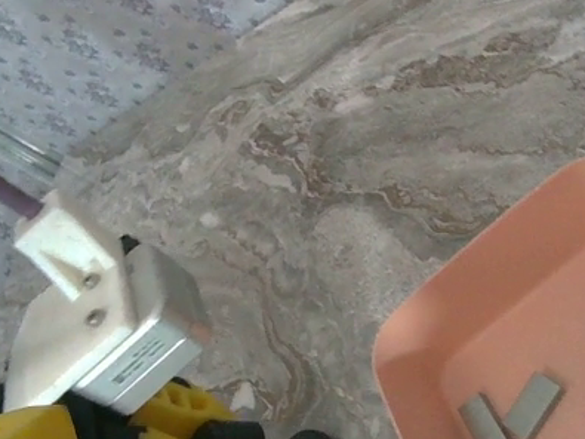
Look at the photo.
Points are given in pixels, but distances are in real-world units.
- From the spot at (283, 241), how far is the spot at (575, 246)? Answer in a sentence.
- They're about 21.1 cm apart.
- Estimate, in the real 3D scene, the distance from the spot at (91, 122) to the spot at (136, 120). Tell me briefly.
- Around 14.5 cm.
- How far does the spot at (71, 248) lie from the point of view of this shot? Tell me briefly.
- Depth: 20.0 cm.
- How far into the scene is the spot at (283, 241), counting from the camera? Tell me briefly.
- 40.7 cm.
- In three-dimensional space, how far apart are the spot at (2, 374) and the spot at (575, 149)? Answer in a sentence.
- The distance is about 61.8 cm.
- what is distance of the spot at (136, 120) to the camera
Tell me briefly.
- Roughly 75.2 cm from the viewpoint.
